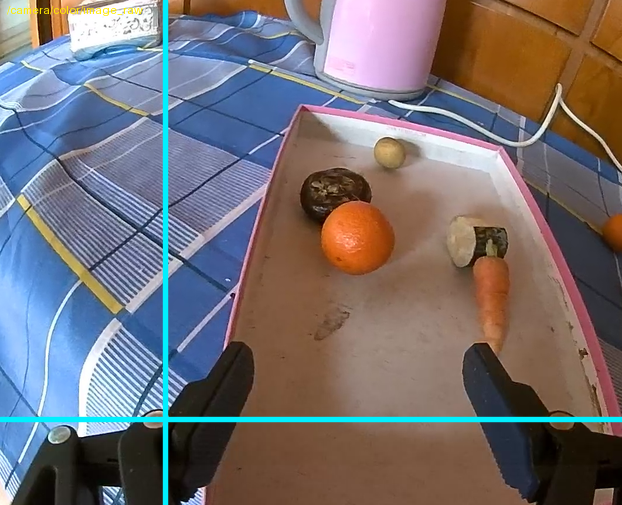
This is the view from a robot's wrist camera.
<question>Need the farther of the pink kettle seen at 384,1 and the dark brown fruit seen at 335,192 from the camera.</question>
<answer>Between the pink kettle seen at 384,1 and the dark brown fruit seen at 335,192, the one lying at greater depth is the pink kettle.</answer>
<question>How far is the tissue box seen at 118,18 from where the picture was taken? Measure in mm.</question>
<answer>The distance from the camera to the tissue box seen at 118,18 is 436 millimeters.</answer>
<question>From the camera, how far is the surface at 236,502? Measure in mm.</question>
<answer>The surface at 236,502 sits 116 millimeters from the camera.</answer>
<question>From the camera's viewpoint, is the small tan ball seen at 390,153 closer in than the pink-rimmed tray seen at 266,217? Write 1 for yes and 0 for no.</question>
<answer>0</answer>
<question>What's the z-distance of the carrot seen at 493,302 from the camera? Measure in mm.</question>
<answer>The range from the camera to the carrot seen at 493,302 is 177 millimeters.</answer>
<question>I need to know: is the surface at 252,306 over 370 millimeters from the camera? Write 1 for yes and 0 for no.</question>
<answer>0</answer>
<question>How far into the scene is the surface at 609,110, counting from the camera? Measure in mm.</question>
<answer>Measured from the camera, the surface at 609,110 is 373 millimeters away.</answer>
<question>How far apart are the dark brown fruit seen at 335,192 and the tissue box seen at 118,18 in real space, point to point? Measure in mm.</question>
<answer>Measured point to point, the dark brown fruit seen at 335,192 and the tissue box seen at 118,18 are 531 millimeters apart.</answer>
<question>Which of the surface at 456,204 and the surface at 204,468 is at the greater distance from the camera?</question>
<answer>As for the surface at 456,204 and the surface at 204,468, the farther away is the surface at 456,204.</answer>
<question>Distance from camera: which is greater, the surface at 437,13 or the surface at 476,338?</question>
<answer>Comparing the surface at 437,13 with the surface at 476,338, the object at greater depth is the surface at 437,13.</answer>
